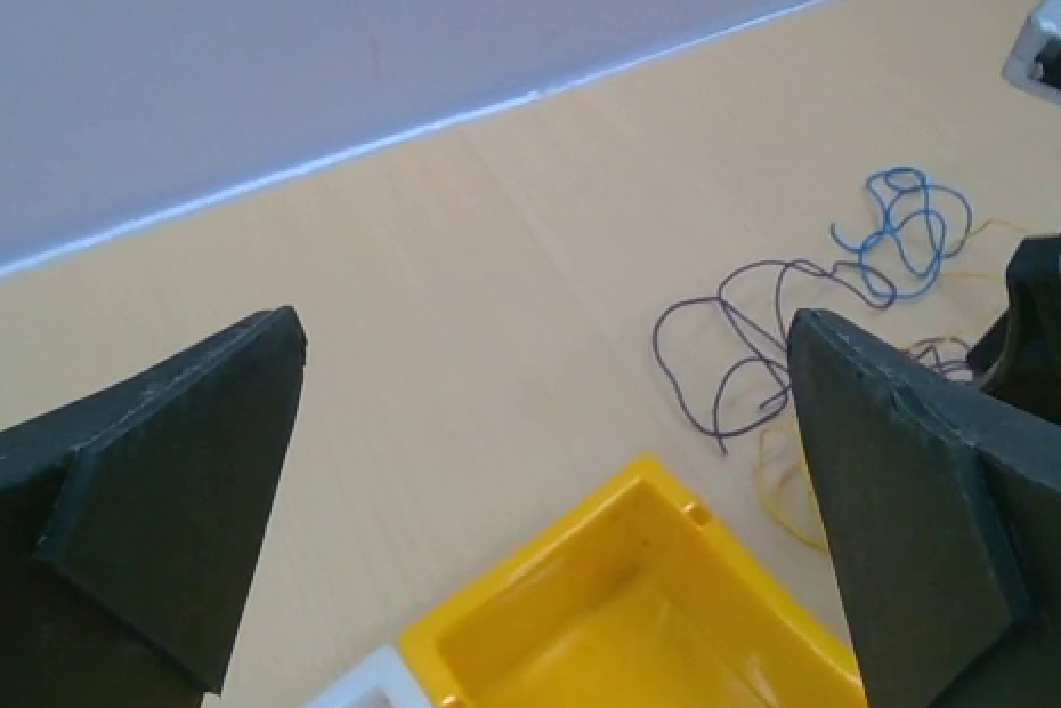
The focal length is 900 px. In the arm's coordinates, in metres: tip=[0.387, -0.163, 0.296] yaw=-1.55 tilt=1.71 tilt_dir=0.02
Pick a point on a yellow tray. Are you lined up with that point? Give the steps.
Yellow tray: at (630, 638)
Where the gripper would land if it went straight down: below the picture
Error right in the picture ~ 0.023 m
Error up in the picture ~ 0.060 m
Picture right, in the arm's axes = (cos(yaw), sin(yaw)) = (cos(-1.55), sin(-1.55)) = (0.021, -1.000)
Picture up, in the arm's axes = (-sin(yaw), cos(yaw)) = (1.000, 0.021)
Move = error right * picture right + error up * picture up = 0.023 * (0.021, -1.000) + 0.060 * (1.000, 0.021) = (0.060, -0.022) m
Goal = tip + move = (0.387, -0.163) + (0.060, -0.022) = (0.447, -0.185) m
Length of the move = sqrt(0.060**2 + (-0.022)**2) = 0.064 m
Lined up (within 0.02 m)? 0.064 >= 0.02, so no
